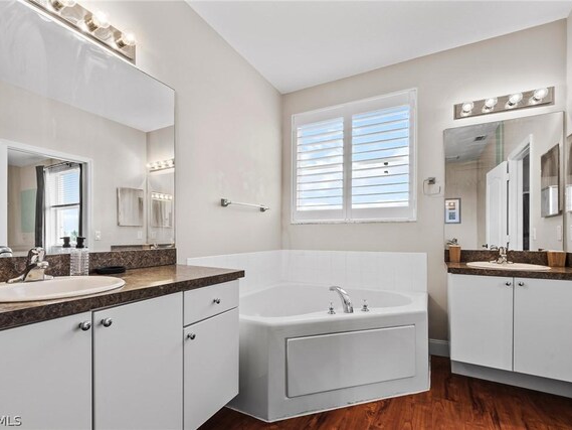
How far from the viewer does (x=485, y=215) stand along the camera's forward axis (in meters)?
2.73

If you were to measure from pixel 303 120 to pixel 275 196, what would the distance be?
0.89 m

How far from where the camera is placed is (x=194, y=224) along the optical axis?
2.27m

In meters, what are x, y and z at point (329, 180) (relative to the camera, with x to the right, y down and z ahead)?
(0.44, -0.35, 3.35)

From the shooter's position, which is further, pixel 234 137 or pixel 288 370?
pixel 234 137

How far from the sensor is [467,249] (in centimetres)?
278

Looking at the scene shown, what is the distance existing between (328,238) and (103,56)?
2.42m

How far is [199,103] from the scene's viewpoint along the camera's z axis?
235 cm

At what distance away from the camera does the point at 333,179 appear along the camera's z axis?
3.33m

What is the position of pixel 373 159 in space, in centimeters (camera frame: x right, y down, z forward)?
(83, -53, 315)

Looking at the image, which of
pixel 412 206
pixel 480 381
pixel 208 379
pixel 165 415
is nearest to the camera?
pixel 165 415

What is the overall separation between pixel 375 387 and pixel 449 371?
33.0 inches

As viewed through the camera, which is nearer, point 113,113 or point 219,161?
point 113,113

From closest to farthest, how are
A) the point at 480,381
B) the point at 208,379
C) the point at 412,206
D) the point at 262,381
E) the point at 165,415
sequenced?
the point at 165,415 < the point at 208,379 < the point at 262,381 < the point at 480,381 < the point at 412,206

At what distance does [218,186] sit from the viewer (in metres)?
2.53

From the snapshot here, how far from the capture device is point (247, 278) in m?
2.85

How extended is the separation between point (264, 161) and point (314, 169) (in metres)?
0.55

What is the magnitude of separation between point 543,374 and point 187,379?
221 cm

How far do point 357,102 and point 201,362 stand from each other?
2.74m

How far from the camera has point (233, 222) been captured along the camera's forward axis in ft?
8.94

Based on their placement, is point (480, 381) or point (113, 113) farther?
point (480, 381)

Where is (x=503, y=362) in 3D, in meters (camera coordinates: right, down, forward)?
(1.45, 0.98, 2.23)

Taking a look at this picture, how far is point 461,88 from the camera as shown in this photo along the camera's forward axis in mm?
2847
